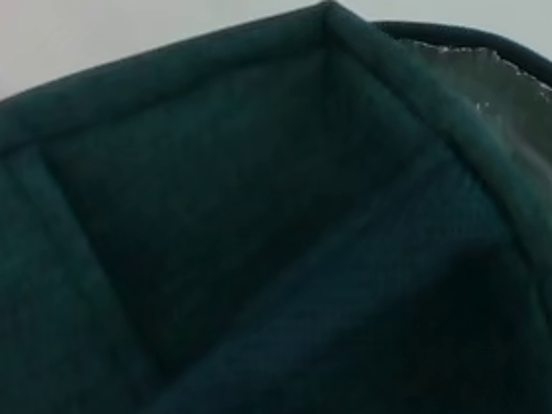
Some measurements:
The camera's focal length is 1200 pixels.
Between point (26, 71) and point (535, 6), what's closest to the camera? point (26, 71)
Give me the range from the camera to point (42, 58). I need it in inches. 17.5
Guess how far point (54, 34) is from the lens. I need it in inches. 17.9
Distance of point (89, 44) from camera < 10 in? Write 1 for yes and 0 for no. 0
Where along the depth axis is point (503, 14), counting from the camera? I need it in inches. 30.3
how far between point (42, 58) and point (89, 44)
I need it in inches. 1.1
